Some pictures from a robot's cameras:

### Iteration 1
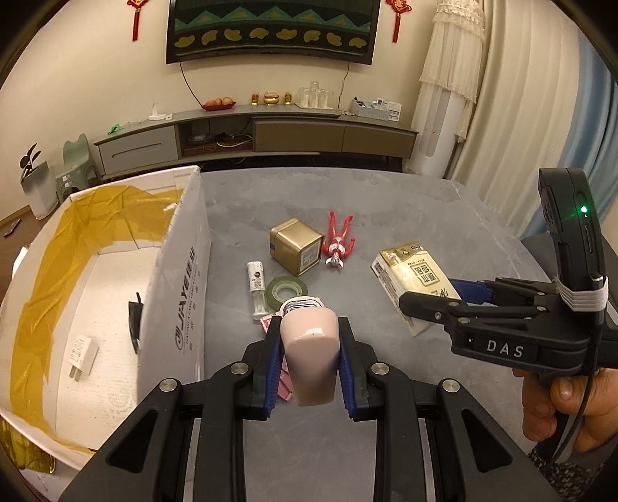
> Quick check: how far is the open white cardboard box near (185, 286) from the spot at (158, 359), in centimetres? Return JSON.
{"estimate_cm": 8.5}

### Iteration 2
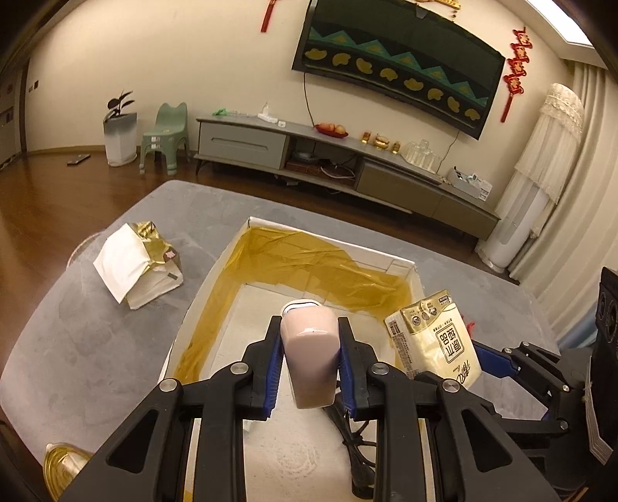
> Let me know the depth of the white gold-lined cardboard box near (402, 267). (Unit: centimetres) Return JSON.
{"estimate_cm": 29.1}
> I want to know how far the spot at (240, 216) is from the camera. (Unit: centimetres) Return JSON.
{"estimate_cm": 48.4}
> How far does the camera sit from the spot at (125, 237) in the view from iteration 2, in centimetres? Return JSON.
{"estimate_cm": 28.0}
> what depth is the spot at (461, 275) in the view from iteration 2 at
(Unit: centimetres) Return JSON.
{"estimate_cm": 52.8}
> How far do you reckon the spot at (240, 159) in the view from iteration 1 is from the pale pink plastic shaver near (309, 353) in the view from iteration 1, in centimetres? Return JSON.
{"estimate_cm": 167.8}
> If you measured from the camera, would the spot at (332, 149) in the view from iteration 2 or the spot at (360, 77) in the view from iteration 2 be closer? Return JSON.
{"estimate": "spot at (360, 77) in the view from iteration 2"}
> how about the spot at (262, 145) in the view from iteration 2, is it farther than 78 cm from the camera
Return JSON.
{"estimate": true}
